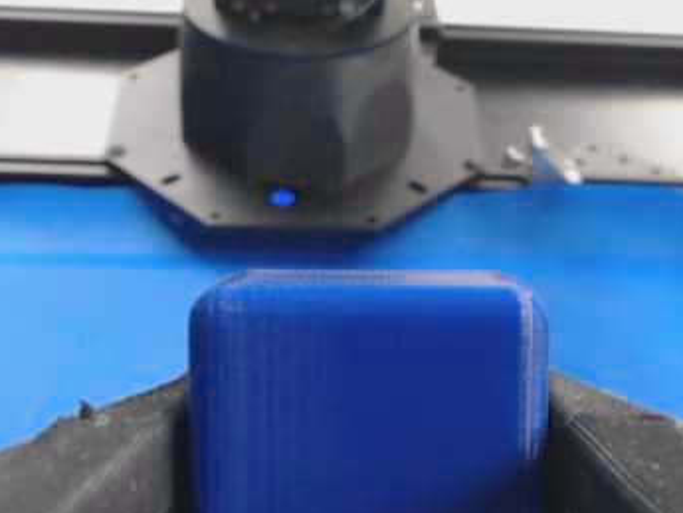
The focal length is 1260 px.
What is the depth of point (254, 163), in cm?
64.6
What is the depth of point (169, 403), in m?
0.14
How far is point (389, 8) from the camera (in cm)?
64.0
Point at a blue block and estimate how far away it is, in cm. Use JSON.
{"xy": [371, 405], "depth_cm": 14.2}
